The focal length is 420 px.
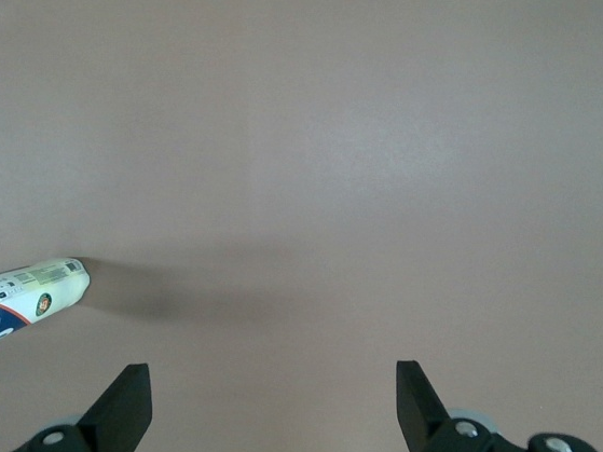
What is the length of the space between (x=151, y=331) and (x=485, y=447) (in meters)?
0.62

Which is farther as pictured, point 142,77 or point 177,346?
point 177,346

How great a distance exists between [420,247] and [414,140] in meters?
0.16

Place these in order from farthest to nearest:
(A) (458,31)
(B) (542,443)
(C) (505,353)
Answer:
1. (C) (505,353)
2. (A) (458,31)
3. (B) (542,443)

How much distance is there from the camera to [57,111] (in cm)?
61.5

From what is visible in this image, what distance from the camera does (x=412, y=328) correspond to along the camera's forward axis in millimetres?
630

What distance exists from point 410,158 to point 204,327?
400 mm

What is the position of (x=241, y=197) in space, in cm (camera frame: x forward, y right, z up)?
(61.9, -8.9, 4.2)

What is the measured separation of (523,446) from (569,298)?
0.750ft

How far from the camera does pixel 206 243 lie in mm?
627

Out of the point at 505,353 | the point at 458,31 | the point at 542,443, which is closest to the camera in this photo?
the point at 542,443

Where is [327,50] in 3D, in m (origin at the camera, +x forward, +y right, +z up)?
(0.593, 0.037, 0.253)

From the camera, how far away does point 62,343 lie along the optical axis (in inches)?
25.60

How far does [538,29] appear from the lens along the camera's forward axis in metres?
0.58

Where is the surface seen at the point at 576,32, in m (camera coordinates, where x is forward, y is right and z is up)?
(0.579, 0.389, 0.273)

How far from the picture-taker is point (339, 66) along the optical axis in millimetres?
594

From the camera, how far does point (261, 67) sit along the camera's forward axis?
0.60 m

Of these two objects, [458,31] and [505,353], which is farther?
[505,353]

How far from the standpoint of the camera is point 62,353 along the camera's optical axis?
2.139 ft

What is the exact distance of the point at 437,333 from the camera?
63.0cm

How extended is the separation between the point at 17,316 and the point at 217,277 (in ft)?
0.83

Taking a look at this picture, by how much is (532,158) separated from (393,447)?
0.48 metres

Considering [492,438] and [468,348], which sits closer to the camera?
[492,438]
